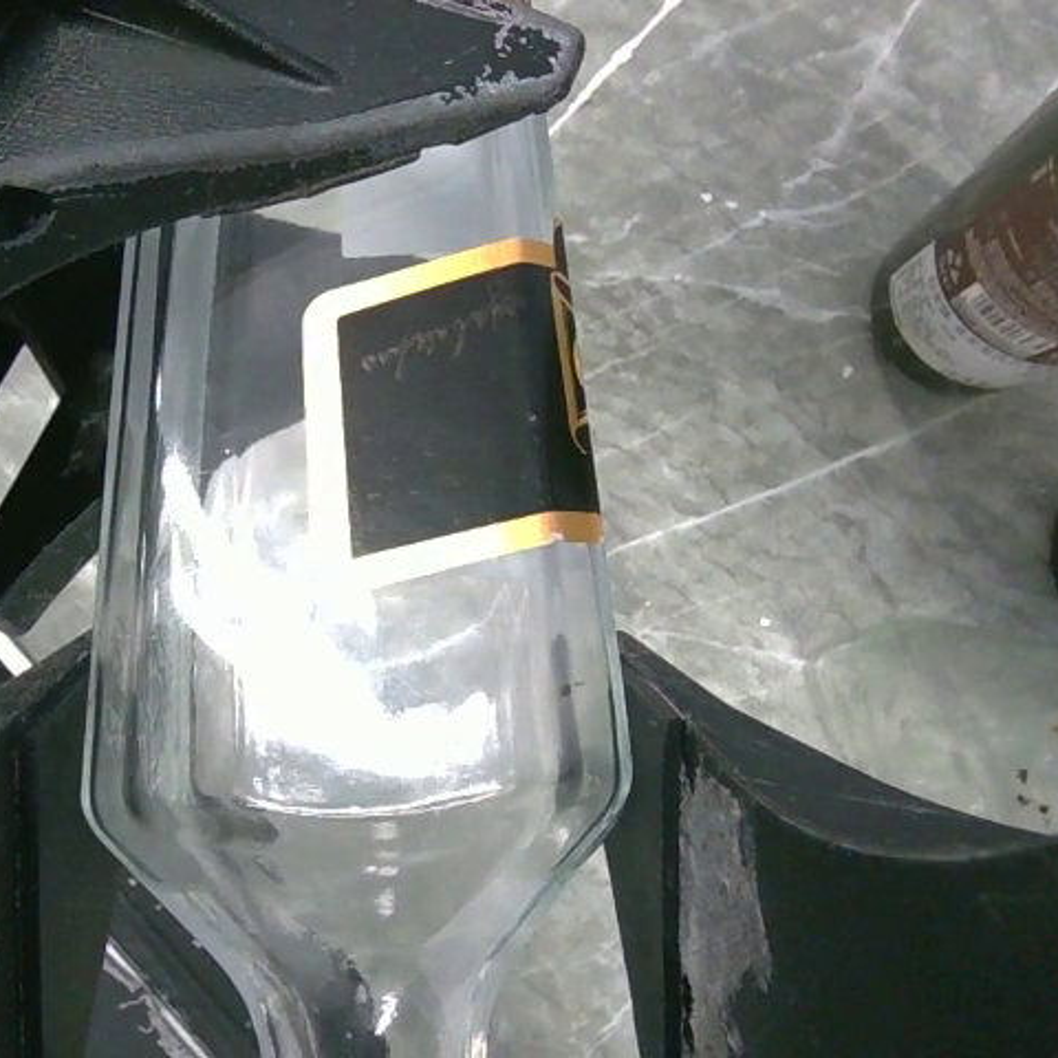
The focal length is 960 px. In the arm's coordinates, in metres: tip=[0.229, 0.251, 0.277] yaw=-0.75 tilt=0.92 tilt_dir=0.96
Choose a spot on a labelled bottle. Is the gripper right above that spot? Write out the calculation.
Labelled bottle: at (362, 761)
Going straight down, the gripper lands at: (372, 644)
Gap right in the picture ~ 0.007 m
Gap up in the picture ~ -0.009 m
Picture right, in the arm's axes = (cos(yaw), sin(yaw)) = (cos(-0.75), sin(-0.75)) = (0.732, -0.682)
Picture up, in the arm's axes = (-sin(yaw), cos(yaw)) = (0.682, 0.732)
Move = gap right * picture right + gap up * picture up = 0.007 * (0.732, -0.682) + (-0.009) * (0.682, 0.732) = (-0.001, -0.011) m
New position = tip + move = (0.229, 0.251) + (-0.001, -0.011) = (0.228, 0.240) m
Distance to move = sqrt((-0.001)**2 + (-0.011)**2) = 0.011 m
Lined up (within 0.02 m)? 0.011 < 0.02, so yes
